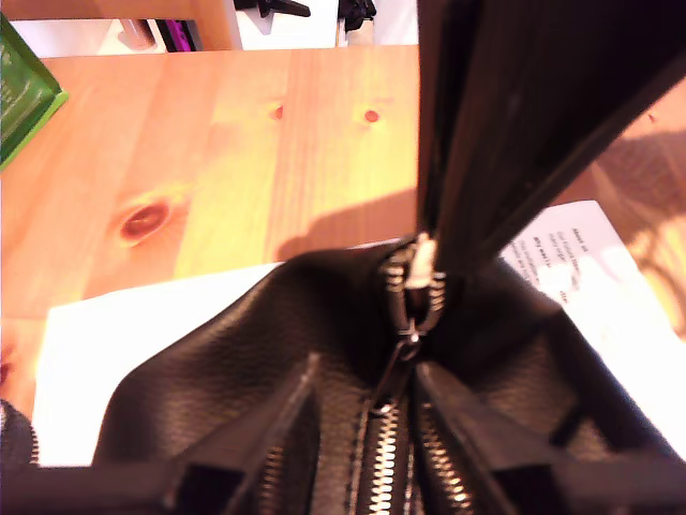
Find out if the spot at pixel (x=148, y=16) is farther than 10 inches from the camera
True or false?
true
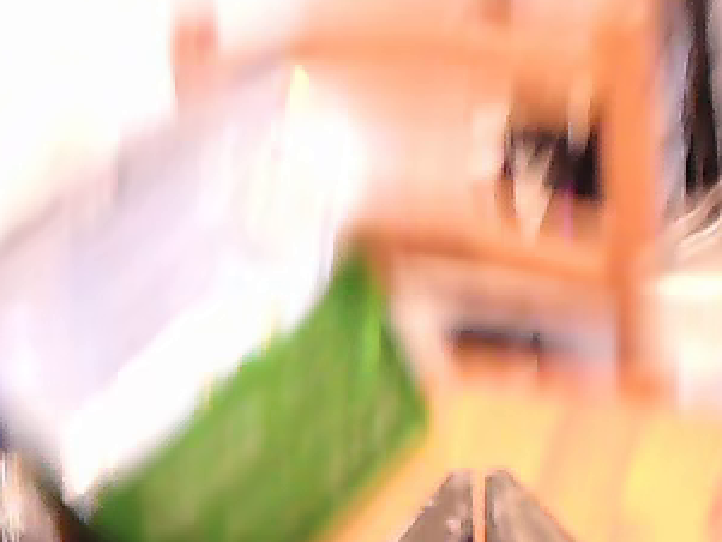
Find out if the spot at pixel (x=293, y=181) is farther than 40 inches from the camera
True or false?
false
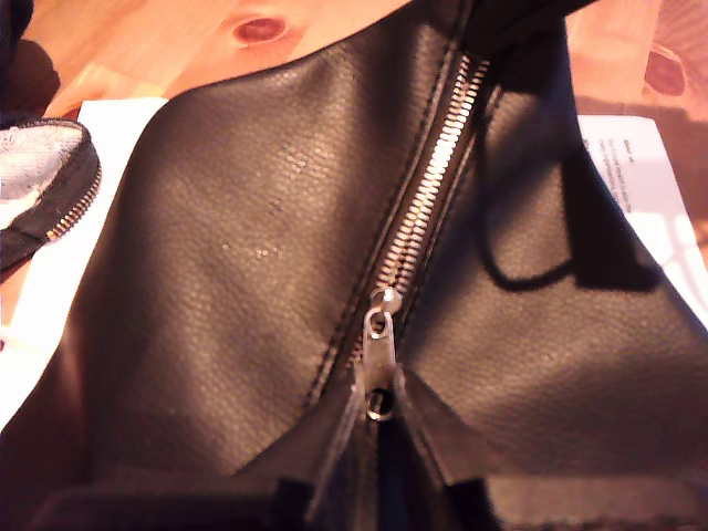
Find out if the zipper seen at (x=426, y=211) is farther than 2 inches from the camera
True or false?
true
